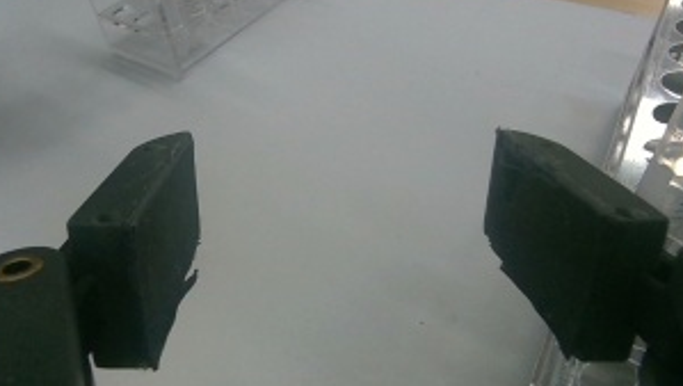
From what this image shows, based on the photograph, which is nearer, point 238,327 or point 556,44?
point 238,327

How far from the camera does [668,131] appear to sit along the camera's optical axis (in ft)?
0.500

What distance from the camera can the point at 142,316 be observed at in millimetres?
72

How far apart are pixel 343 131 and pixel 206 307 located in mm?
134

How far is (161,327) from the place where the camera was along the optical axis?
0.078m

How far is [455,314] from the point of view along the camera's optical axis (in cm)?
22.2

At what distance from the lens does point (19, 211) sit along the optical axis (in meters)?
0.267

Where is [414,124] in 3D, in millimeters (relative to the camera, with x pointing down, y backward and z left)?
(-42, -305, -44)

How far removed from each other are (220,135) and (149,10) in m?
0.099

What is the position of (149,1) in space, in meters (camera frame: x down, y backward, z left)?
(-0.123, -0.305, 0.123)

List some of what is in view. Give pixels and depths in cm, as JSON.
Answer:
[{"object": "table", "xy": [339, 126], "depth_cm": 30.6}]

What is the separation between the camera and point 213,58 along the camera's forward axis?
14.21 inches

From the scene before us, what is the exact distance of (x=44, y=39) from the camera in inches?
15.37

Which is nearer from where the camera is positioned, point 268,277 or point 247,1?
point 268,277

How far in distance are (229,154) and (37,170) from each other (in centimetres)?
11.8

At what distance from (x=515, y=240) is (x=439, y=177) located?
18.2cm

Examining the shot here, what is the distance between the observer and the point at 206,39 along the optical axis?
36.9 centimetres

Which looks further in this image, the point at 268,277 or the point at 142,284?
the point at 268,277
